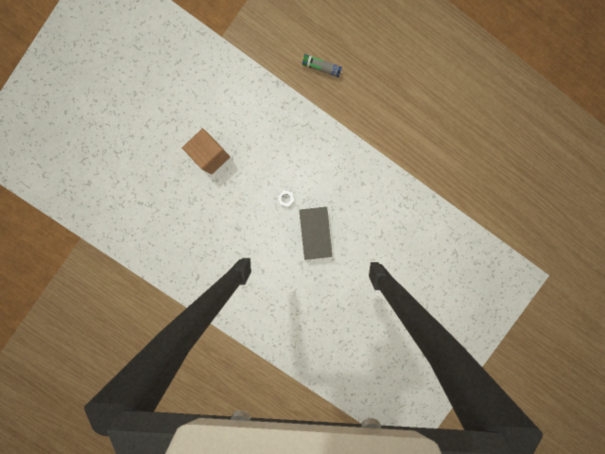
Is point (145, 61) less than 200 mm from the camera? Yes or no? no
What's the camera depth reading for the nut at (285, 193)? Roughly is fine. 256 mm, roughly.
Point (145, 61) and the battery at (321, 65): distance? Roughly is fine. Close to 197 mm.
Find the distance between the block at (316, 233) and the camera. Roughly is fine. Estimated at 250 mm.
depth of the battery at (321, 65)
Roughly is fine. It's roughly 251 mm from the lens.
Which is farther out, point (208, 150) or point (372, 199)? That's point (372, 199).
Please compute the straight-line distance between the nut at (285, 193) and point (372, 199). Roughly is fine. Somewhere around 101 mm.
Is the separation between point (210, 279) and the camera under 480 mm? Yes or no? yes
